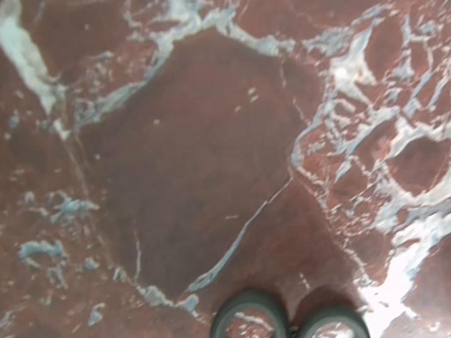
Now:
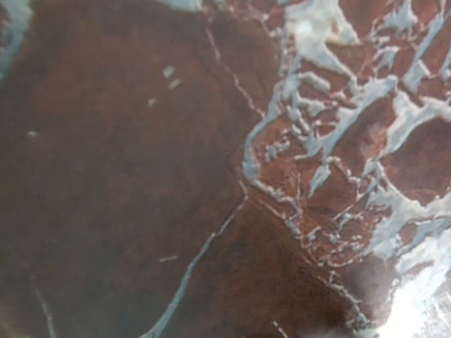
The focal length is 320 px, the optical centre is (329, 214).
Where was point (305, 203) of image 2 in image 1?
[331, 186]
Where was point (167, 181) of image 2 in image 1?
[239, 161]
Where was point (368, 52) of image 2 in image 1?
[381, 90]
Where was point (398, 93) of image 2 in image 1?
[399, 118]
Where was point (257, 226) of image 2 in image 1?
[296, 199]
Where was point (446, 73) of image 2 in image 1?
[432, 108]
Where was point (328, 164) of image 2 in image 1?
[349, 161]
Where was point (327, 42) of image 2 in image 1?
[354, 82]
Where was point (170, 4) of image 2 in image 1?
[259, 50]
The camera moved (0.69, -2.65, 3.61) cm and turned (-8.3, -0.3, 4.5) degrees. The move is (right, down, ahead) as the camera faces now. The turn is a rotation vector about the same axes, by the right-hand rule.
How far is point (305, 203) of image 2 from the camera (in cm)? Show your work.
Same point in image 1: (331, 186)
Lens distortion: small
Without the rotation = (331, 186) rotated by (8.3, 0.3, -4.5) degrees = (329, 138)
Parallax in y = 138 - 203 = -65 px
Pixels from centre = 138 - 214 = -76 px
Depth = (focal length * move down - pixels from centre * move ahead) / parallax = (320 * (-2.65) - (-76) * 3.61) / (-65) = (-848 - (-274.36)) / (-65) = -573.64 / (-65) = 8.8 cm
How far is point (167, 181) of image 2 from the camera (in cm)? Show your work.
Same point in image 1: (239, 161)
Lens distortion: small
Without the rotation = (239, 161) rotated by (8.3, 0.3, -4.5) degrees = (232, 120)
Parallax in x = 232 - 167 = 65 px
Pixels from centre = 232 - 329 = -97 px
Depth = (focal length * move right - pixels from centre * move ahead) / parallax = (320 * 0.69 - (-97) * 3.61) / 65 = (220.8 - (-350.17)) / 65 = 570.97 / 65 = 8.8 cm
